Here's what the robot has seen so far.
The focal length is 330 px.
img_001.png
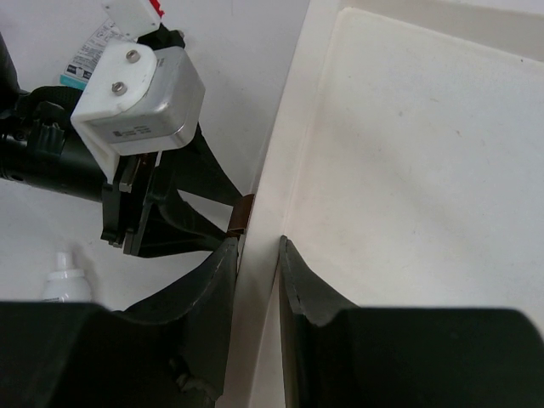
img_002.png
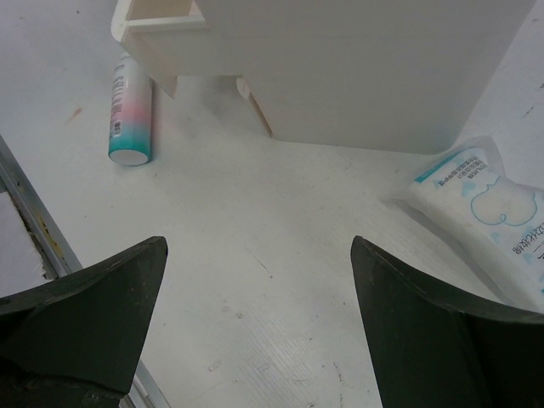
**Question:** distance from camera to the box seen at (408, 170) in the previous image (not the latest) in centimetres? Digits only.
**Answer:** 16.4

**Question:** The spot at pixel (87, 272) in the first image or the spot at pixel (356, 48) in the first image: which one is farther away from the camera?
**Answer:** spot at pixel (87, 272) in the first image

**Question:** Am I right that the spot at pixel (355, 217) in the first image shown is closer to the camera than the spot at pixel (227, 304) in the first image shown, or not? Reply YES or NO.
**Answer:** NO

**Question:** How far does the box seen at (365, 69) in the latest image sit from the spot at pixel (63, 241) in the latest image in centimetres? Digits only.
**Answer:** 39.1

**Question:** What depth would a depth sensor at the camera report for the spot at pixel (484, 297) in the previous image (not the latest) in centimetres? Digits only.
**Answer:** 15.5

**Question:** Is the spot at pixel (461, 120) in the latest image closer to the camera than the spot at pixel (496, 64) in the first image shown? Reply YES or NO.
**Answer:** NO

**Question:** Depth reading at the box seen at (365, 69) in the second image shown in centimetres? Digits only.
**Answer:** 21.2

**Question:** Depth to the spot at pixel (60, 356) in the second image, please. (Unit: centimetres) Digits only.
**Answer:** 7.6

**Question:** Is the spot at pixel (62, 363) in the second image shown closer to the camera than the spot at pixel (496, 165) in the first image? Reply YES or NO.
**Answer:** YES

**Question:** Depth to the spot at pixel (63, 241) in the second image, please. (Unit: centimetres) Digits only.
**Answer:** 40.3

